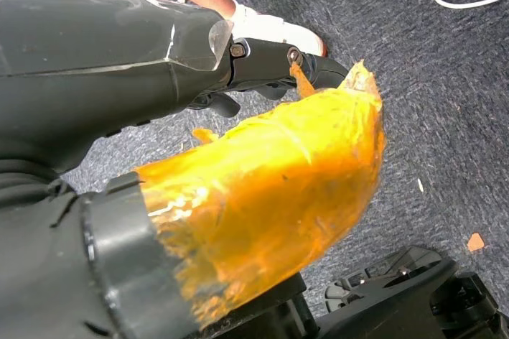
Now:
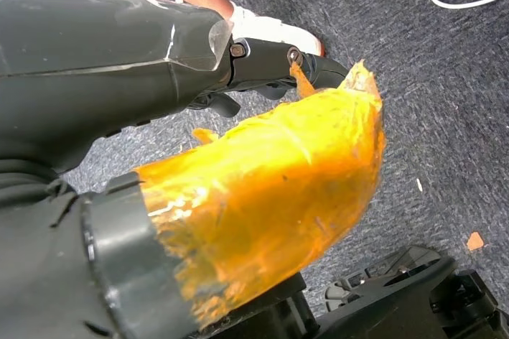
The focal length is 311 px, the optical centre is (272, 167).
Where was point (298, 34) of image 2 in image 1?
[300, 33]
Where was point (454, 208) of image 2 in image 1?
[455, 209]
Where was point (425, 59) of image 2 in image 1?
[427, 59]
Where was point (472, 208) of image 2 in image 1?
[473, 209]
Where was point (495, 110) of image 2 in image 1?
[497, 110]
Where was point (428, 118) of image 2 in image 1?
[429, 118]
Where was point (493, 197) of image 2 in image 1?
[494, 198]
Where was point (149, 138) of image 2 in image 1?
[150, 136]
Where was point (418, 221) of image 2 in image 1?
[418, 221]
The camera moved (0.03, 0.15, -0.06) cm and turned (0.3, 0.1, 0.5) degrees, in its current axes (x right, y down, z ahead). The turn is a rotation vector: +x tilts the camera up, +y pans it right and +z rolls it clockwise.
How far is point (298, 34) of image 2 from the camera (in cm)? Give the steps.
Match in image 1: (300, 33)
Lens distortion: small
Corrected for the turn = (300, 33) rotated by (-0.3, -0.1, -0.5) degrees = (298, 35)
Shift in y = 35 - 34 = 1 px, too small to triangulate
Depth by eye ≈ 63.1 cm
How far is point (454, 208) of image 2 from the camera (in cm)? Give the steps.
Match in image 1: (455, 209)
Lens distortion: small
Corrected for the turn = (455, 209) rotated by (-0.3, -0.1, -0.5) degrees = (455, 209)
Shift in x = 455 - 454 = 1 px, too small to triangulate
Depth by eye ≈ 49.7 cm
